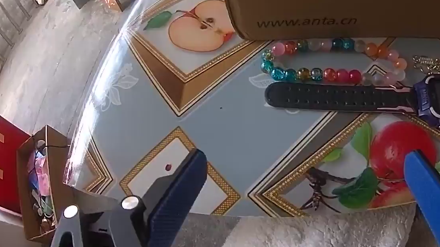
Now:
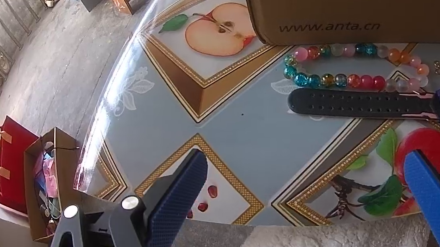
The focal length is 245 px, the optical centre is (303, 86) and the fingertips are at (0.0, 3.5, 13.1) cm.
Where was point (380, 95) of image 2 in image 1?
[356, 89]
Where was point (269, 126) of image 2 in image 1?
[246, 119]
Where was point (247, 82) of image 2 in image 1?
[226, 76]
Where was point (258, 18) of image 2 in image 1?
[236, 14]
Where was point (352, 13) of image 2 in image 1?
[328, 9]
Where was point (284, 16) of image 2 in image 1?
[261, 12]
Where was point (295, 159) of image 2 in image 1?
[271, 151]
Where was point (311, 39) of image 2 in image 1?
[289, 34]
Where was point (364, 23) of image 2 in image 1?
[340, 18]
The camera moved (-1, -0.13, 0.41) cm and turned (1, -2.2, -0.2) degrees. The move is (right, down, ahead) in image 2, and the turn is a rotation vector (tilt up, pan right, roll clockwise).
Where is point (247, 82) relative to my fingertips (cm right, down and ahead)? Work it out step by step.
In image 1: (226, 76)
Lens distortion: too large to triangulate
Estimated depth ≈ 18.0 cm
Right of the camera = (x − centre x) × depth ÷ focal length = (247 − 303) × 18.0 ÷ 245 = -4.1 cm
Down from the camera = (y − centre y) × depth ÷ focal length = (82 − 86) × 18.0 ÷ 245 = -0.3 cm
From the fingertips = (right, down, depth) − fingertips = (-4.1, -0.3, 18.0) − (0.0, 3.5, 13.1) = (-4.1, -3.8, 4.9) cm
Between the fingers? no
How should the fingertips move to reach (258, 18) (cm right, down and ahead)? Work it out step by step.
In image 1: (236, 14)
Lens distortion: too large to triangulate
Estimated depth ≈ 16.9 cm
Right of the camera ≈ -3.2 cm
Down from the camera ≈ -4.9 cm
From the fingertips = (right, down, depth) − fingertips = (-3.2, -4.9, 16.9) − (0.0, 3.5, 13.1) = (-3.2, -8.4, 3.8) cm
Between the fingers? no
